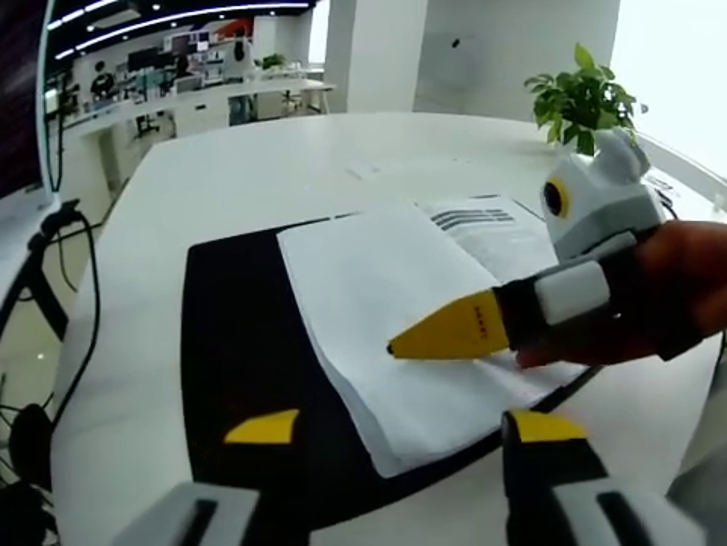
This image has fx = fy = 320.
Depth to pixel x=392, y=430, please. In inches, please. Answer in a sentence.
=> The camera is separated from pixel x=392, y=430 by 7.3 inches.
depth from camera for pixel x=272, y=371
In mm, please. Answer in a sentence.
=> The estimated depth of pixel x=272, y=371 from the camera is 222 millimeters.
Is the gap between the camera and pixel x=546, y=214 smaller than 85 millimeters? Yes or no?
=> no
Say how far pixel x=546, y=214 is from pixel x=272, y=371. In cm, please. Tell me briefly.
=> Straight-line distance, pixel x=546, y=214 to pixel x=272, y=371: 22.5 centimeters.
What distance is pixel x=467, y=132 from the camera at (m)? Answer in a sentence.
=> Along the camera's viewing axis, pixel x=467, y=132 is 0.914 meters out.
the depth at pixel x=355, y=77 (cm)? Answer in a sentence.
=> Pixel x=355, y=77 appears at a camera distance of 243.2 centimeters.
